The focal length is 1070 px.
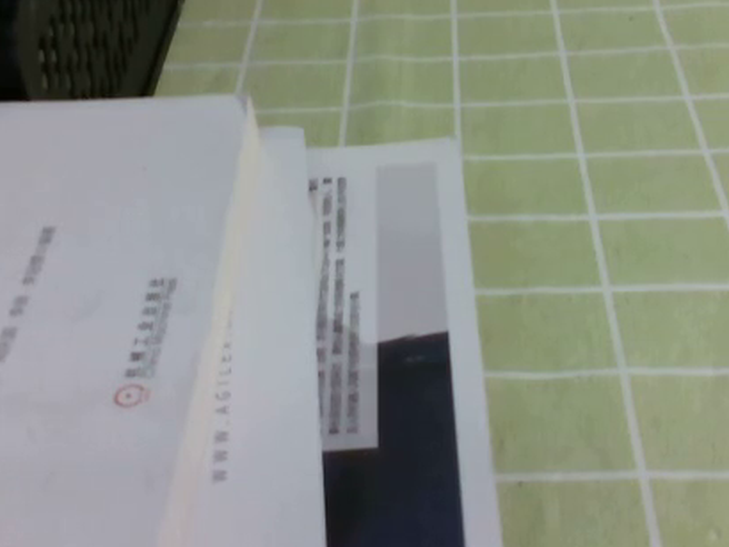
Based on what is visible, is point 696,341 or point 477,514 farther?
point 696,341

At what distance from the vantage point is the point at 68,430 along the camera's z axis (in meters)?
0.214

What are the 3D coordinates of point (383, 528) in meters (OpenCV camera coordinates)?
(0.004, 0.055, 0.231)

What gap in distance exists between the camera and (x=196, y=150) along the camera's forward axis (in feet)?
0.931

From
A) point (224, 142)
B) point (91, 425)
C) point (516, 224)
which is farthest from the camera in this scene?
point (516, 224)

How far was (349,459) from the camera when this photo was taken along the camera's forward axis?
9.68 inches

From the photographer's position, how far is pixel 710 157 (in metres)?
0.412

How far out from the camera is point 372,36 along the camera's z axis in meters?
0.501

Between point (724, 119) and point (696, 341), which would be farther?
point (724, 119)

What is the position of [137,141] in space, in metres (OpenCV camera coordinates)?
(-0.060, -0.035, 0.288)

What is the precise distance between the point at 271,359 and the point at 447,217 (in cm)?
8.6

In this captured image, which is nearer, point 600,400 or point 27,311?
point 27,311

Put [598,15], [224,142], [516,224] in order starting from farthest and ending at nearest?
[598,15], [516,224], [224,142]

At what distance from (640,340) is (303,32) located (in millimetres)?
246

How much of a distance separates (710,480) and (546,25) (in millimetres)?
265

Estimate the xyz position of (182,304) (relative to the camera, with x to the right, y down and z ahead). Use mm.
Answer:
(-40, 7, 241)

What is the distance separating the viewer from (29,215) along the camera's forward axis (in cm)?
26.6

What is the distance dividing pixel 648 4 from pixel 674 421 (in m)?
0.261

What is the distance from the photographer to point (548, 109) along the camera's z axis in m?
0.445

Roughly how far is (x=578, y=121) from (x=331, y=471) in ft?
0.789

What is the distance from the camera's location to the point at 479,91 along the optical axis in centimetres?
45.8

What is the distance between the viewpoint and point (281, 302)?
10.26 inches
